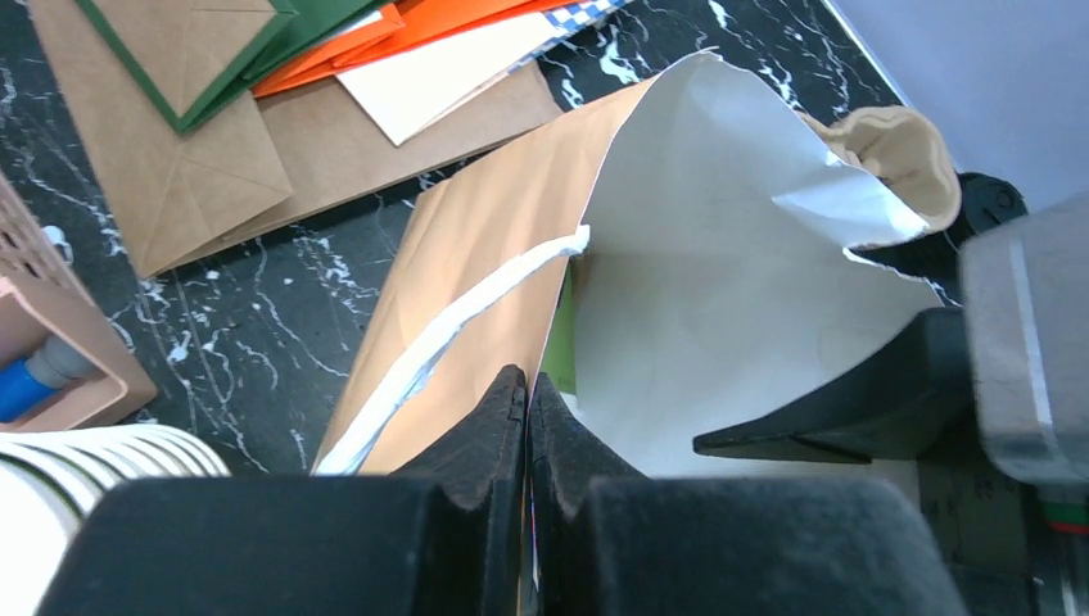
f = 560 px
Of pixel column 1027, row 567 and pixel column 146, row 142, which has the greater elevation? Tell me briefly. Of pixel column 1027, row 567 and pixel column 146, row 142, pixel column 1027, row 567 is higher.
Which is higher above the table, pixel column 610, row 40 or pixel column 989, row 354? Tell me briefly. The one that's higher is pixel column 989, row 354.
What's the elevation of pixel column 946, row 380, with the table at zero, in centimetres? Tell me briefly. Relative to the table, the height of pixel column 946, row 380 is 30.5 cm.
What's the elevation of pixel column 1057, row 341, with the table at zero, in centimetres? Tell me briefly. Relative to the table, the height of pixel column 1057, row 341 is 34.9 cm.
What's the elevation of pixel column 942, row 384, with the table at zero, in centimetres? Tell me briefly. Measured up from the table, pixel column 942, row 384 is at 30.5 cm.
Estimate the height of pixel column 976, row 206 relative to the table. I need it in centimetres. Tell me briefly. Relative to the table, the height of pixel column 976, row 206 is 6.2 cm.
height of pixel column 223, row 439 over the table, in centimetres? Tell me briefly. Measured up from the table, pixel column 223, row 439 is at 0.0 cm.
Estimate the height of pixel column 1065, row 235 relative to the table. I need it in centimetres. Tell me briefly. Pixel column 1065, row 235 is 35.1 cm above the table.
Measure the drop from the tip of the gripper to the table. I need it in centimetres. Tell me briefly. The tool tip's height over the table is 25.9 cm.
